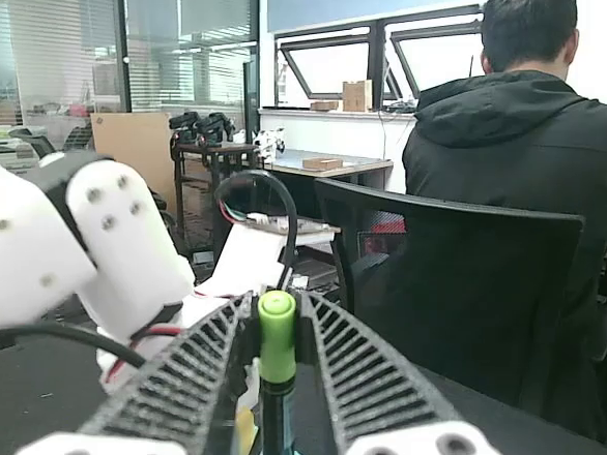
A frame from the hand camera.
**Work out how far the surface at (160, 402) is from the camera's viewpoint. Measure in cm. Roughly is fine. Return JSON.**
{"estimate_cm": 9}

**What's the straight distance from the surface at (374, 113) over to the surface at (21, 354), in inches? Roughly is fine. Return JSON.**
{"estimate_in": 97}

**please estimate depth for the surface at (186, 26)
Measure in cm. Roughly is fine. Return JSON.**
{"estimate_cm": 348}

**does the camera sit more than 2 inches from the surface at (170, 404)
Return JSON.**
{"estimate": true}

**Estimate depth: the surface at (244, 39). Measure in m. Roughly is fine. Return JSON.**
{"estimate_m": 3.76}

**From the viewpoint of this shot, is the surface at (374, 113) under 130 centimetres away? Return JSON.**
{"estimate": false}

